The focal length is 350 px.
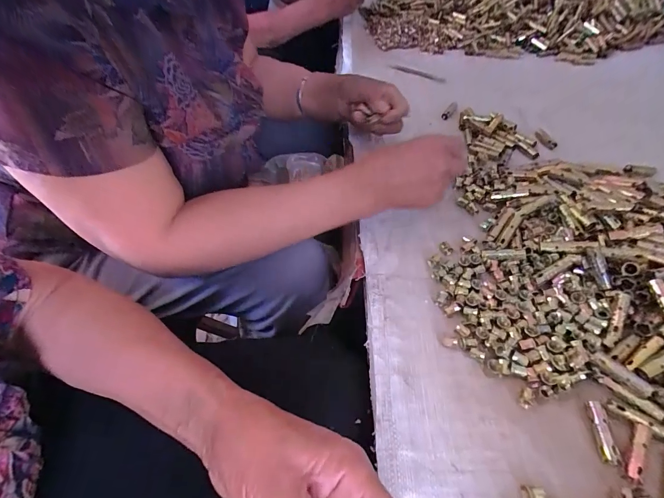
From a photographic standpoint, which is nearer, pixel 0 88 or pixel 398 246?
pixel 0 88

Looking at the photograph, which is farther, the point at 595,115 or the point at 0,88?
the point at 595,115

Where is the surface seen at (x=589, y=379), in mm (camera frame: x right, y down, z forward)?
(212, 108, 289)

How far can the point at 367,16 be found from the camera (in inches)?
34.24

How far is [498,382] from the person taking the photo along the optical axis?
29.5 cm

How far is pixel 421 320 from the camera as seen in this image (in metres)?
0.334

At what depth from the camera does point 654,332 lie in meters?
0.297

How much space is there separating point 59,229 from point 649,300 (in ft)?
2.009

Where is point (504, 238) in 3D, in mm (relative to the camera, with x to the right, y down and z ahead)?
(187, -11, 381)

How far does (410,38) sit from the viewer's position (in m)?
0.952

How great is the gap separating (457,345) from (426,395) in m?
0.055

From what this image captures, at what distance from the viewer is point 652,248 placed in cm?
33.7

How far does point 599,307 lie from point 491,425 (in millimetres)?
157

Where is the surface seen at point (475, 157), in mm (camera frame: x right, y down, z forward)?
(207, -132, 506)

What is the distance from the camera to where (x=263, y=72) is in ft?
2.131

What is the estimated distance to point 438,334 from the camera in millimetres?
324

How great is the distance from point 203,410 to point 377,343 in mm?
158

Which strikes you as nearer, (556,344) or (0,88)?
(0,88)

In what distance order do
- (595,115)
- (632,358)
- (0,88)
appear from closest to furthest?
(0,88) < (632,358) < (595,115)

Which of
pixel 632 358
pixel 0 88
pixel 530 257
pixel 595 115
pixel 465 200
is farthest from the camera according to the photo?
pixel 595 115

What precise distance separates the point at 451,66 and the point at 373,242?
25.54 inches

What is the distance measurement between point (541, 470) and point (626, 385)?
0.096 metres

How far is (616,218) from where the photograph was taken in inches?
14.81
